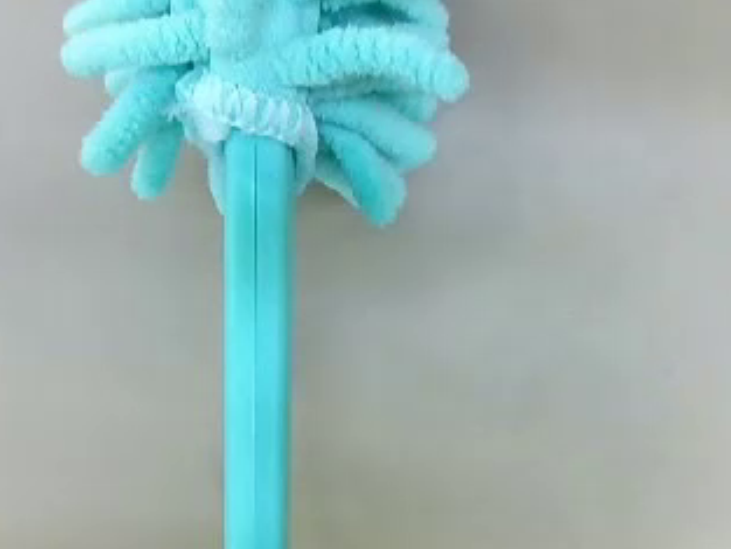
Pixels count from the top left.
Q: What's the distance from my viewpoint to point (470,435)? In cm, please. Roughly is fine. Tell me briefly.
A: In camera coordinates, point (470,435) has a depth of 21 centimeters.
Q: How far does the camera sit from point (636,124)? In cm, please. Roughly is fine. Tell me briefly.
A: The depth of point (636,124) is 21 centimeters.
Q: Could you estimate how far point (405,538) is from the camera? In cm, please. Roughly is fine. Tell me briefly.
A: The camera is separated from point (405,538) by 21 centimeters.
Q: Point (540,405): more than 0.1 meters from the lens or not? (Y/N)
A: Y.
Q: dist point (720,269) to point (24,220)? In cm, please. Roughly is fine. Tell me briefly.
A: The segment joining point (720,269) and point (24,220) has a length of 18 centimeters.
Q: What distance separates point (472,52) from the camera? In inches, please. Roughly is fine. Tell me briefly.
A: Along the camera's viewing axis, point (472,52) is 8 inches out.
